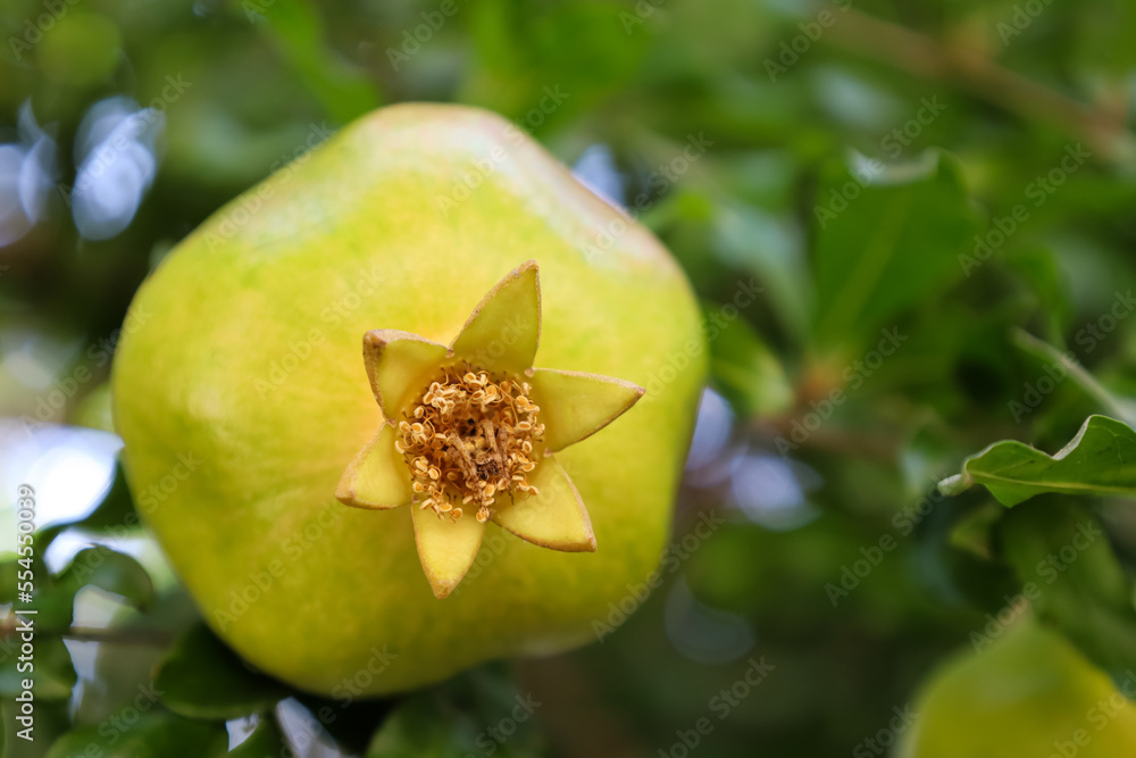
1. What's the distance to the green leaf @ (886, 243) from the camera position?
0.265 m.
2. What's the distance to the green pomegranate @ (412, 405) from the camera position?
0.190 m.
3. What's the distance to the brown dried flower remains @ (470, 441) from the camera position?
0.191 m.
4. What's the distance to the pointed sepal @ (578, 404) from the camera position?
0.188 m.
5. Checking: how far is the green pomegranate @ (412, 405) from the pointed sepal @ (578, 404)?
0.021 m.
6. In the real world, how wide is the pointed sepal @ (578, 404)?
0.008 m.
